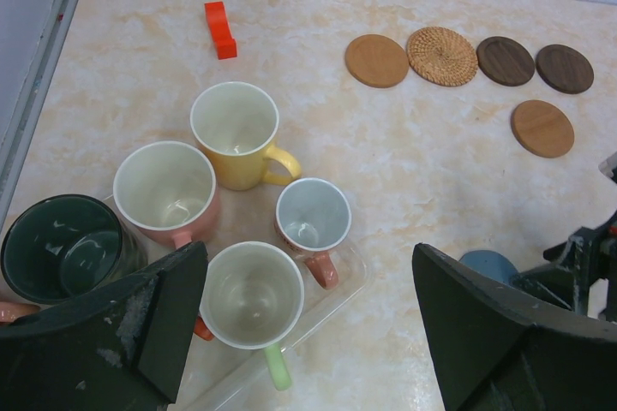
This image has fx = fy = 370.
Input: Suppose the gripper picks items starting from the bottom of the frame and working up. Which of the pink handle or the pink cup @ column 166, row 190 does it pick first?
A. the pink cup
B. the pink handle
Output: B
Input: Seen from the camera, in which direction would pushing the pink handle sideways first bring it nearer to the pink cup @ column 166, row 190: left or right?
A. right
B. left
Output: B
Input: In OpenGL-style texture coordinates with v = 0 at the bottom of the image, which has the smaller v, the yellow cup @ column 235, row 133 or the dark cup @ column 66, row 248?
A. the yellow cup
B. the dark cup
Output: B
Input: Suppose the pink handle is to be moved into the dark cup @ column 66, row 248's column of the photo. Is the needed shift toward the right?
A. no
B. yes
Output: A
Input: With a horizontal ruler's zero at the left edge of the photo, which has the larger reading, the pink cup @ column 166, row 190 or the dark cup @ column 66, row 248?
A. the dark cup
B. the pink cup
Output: B
